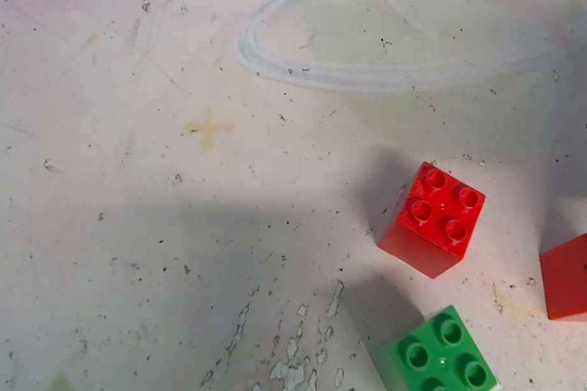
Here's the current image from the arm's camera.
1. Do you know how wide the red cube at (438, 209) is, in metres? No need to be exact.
Something like 0.03 metres.
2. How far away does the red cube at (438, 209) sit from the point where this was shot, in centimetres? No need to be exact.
That's 19 centimetres.
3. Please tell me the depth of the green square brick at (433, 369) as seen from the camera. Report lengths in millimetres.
Looks like 163 millimetres.
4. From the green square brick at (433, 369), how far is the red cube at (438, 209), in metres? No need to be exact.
About 0.06 metres, straight-line.
